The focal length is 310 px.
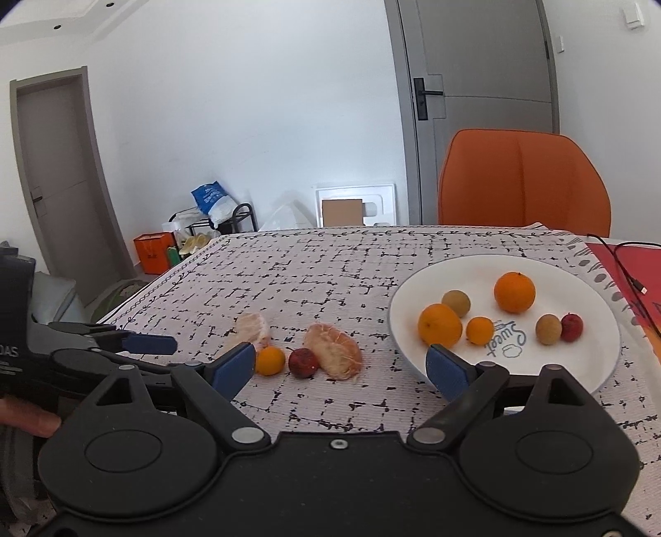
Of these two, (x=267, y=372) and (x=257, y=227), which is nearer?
(x=267, y=372)

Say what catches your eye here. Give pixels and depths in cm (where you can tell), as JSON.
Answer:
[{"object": "red fruit", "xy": [303, 362], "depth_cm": 24.0}, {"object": "white plate", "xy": [578, 372]}, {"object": "rack", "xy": [207, 219], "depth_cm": 190.7}]

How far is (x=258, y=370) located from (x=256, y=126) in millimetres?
1810

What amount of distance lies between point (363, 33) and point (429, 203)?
3.390ft

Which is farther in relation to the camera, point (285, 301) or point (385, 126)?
point (385, 126)

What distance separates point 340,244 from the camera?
1.579 feet

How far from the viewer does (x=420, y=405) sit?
20.2cm

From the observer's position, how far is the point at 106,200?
2056 mm

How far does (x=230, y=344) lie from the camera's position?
11.61 inches

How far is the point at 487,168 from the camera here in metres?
0.646

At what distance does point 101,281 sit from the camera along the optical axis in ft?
6.974

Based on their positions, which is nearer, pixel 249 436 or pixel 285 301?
pixel 249 436

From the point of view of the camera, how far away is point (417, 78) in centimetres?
133.3

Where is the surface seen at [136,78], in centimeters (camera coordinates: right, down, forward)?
(-160.6, -153.6, 168.2)

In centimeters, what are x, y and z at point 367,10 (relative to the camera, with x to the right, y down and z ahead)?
(15.4, -140.6, 120.4)

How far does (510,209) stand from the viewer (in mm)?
669

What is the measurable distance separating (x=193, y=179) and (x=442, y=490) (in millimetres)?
2349

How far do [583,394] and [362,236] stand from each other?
447 mm
